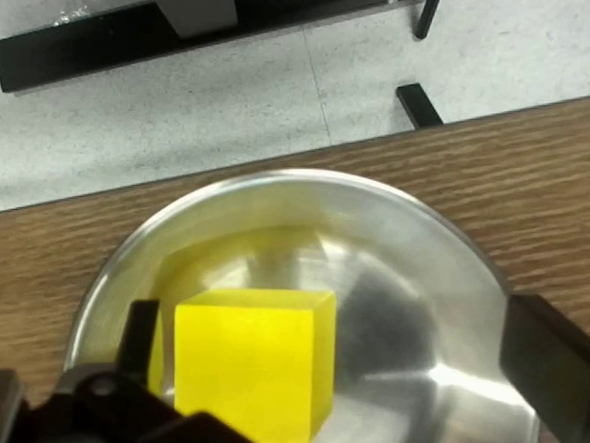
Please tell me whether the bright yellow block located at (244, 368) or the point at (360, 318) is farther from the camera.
The point at (360, 318) lies farther out.
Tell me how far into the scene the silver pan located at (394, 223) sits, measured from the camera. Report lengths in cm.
Around 18.8 centimeters.
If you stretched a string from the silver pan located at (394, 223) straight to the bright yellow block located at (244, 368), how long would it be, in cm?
My estimate is 6.1 centimeters.
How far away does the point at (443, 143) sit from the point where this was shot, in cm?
20.1 centimeters, roughly.
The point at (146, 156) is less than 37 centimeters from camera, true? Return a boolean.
false
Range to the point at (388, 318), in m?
About 0.203 meters from the camera.
